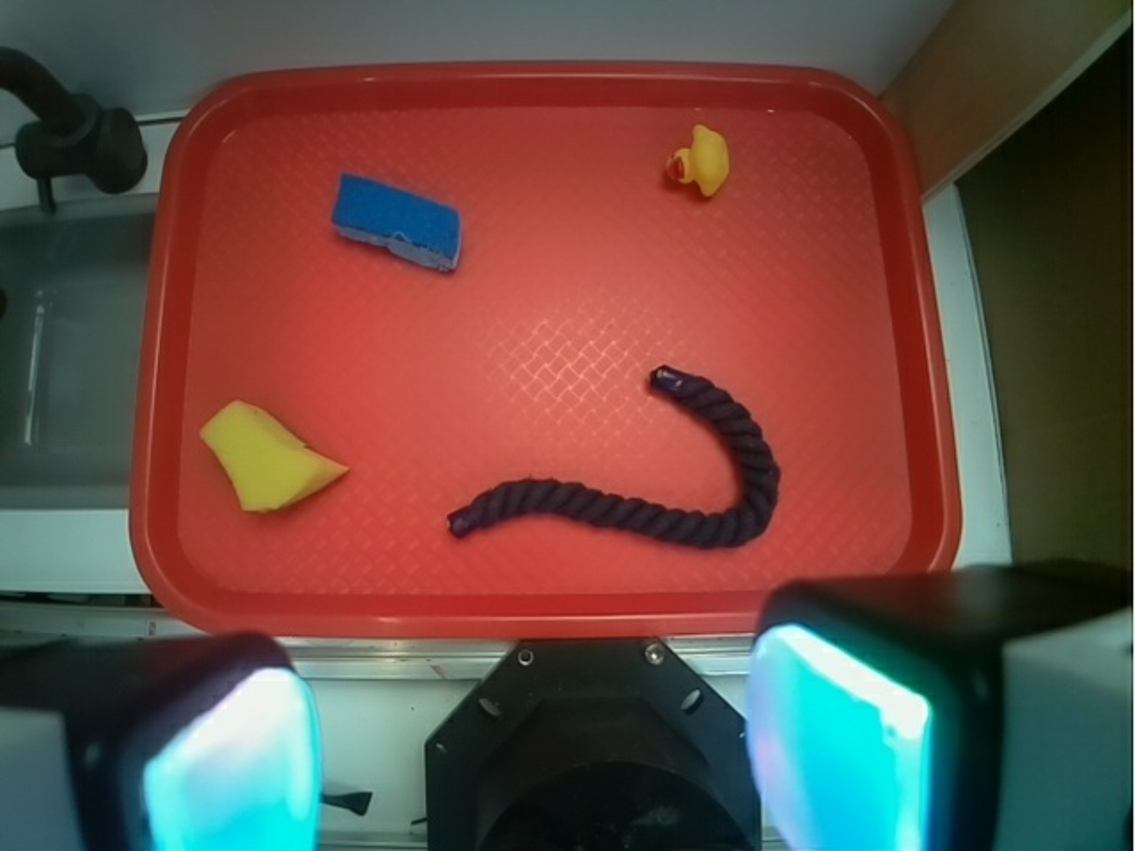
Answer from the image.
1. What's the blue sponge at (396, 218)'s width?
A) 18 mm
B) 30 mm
B
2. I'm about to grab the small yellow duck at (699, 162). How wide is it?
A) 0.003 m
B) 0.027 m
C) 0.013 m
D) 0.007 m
B
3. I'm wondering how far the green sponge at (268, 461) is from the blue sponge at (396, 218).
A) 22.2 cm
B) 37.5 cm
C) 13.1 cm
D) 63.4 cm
C
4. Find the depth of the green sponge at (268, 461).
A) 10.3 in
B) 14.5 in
A
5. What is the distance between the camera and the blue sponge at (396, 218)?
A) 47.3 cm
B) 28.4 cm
B
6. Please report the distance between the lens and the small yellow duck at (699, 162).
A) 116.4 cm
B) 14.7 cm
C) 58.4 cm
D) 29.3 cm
D
